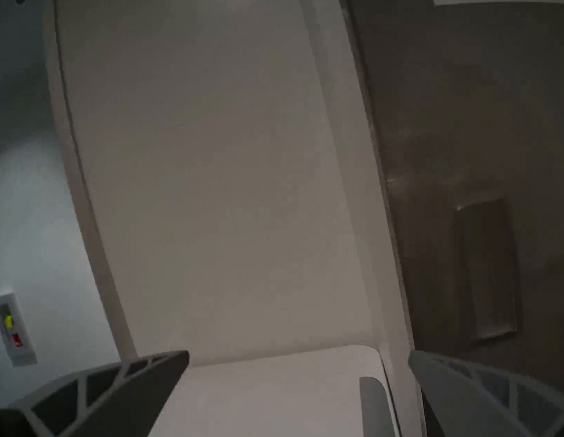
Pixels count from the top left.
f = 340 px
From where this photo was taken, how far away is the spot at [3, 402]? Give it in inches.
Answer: 106.4 inches
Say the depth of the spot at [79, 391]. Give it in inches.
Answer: 2.8 inches
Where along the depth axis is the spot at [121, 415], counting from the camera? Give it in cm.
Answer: 7.4 centimetres
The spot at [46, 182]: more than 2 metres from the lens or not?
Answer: yes
